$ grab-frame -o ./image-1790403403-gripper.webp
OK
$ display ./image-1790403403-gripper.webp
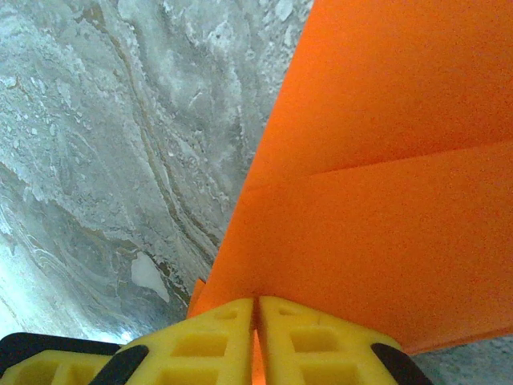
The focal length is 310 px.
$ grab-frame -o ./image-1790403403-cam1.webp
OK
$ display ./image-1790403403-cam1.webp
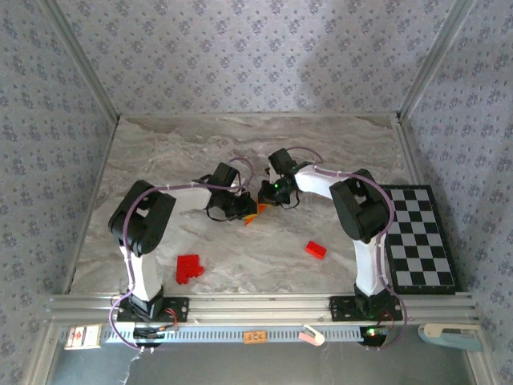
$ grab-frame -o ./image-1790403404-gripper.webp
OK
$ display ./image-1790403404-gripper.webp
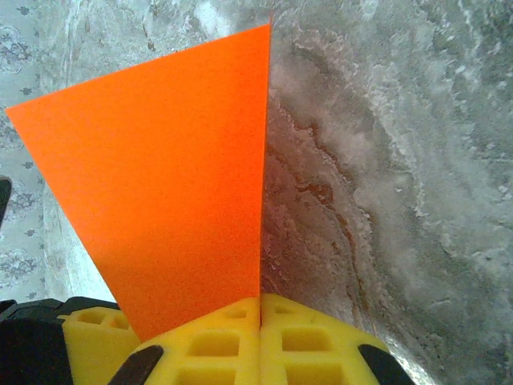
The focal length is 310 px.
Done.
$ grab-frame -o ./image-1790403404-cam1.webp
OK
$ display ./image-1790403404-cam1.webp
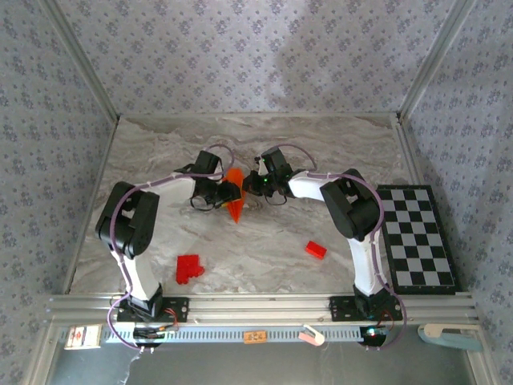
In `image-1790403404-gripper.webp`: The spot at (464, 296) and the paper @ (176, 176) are 9.1 centimeters apart.
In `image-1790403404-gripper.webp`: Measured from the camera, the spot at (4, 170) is 47.8 centimeters away.
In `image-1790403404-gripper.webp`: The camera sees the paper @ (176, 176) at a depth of 10.8 centimeters.
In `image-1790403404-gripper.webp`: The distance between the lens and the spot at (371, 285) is 9.4 centimeters.
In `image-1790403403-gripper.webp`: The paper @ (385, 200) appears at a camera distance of 6.5 centimeters.
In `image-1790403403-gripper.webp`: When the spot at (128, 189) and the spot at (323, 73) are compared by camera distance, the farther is the spot at (128, 189).
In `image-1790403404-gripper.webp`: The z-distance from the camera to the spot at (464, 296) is 7.6 centimeters.
